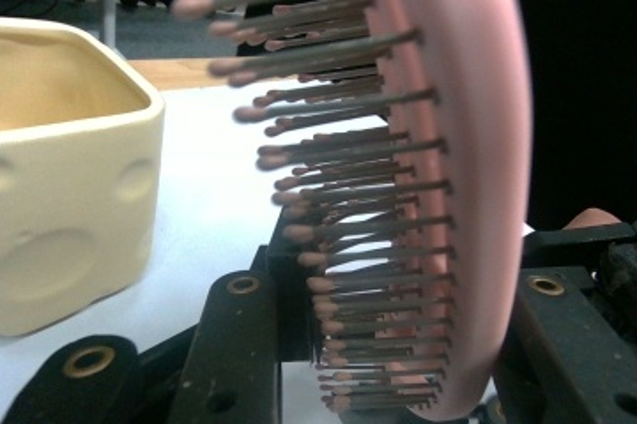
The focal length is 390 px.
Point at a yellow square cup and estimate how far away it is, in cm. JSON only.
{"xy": [64, 110], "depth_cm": 19.2}
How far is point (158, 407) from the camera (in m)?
0.061
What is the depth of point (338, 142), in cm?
6.3
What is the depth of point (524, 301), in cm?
6.8
